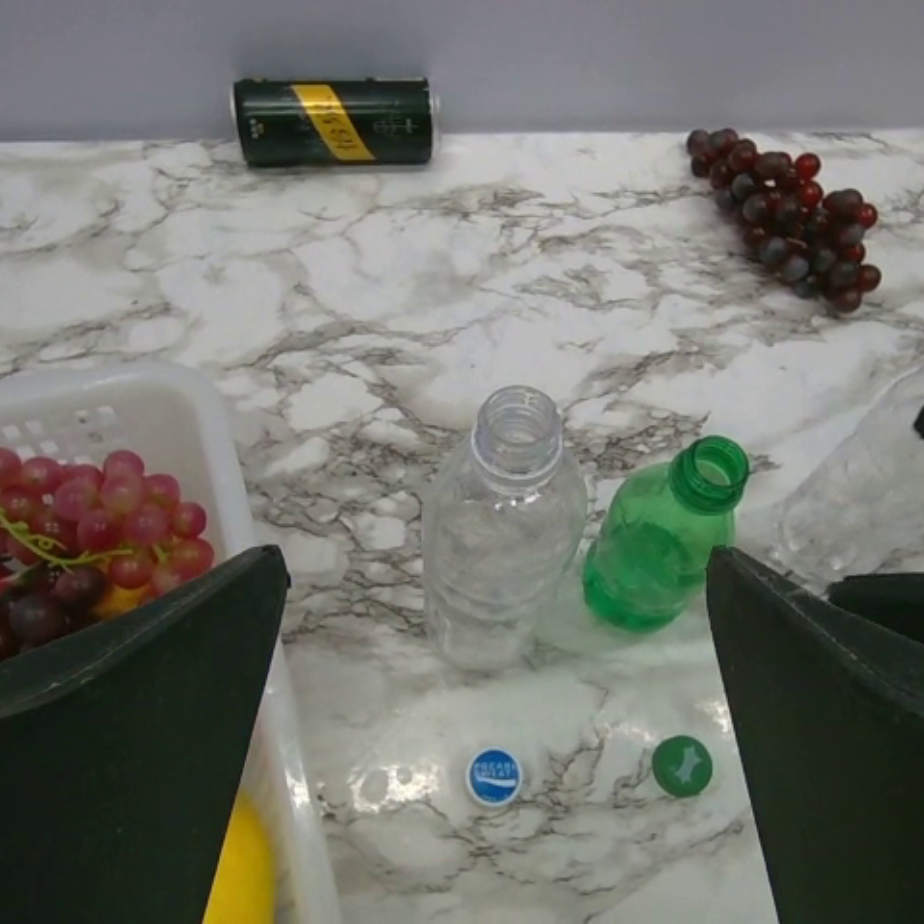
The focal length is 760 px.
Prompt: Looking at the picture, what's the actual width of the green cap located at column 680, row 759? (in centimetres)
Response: 3.0 centimetres

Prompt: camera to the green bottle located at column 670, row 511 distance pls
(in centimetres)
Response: 32.0 centimetres

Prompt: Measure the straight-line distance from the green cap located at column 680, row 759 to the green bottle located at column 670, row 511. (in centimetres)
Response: 14.9 centimetres

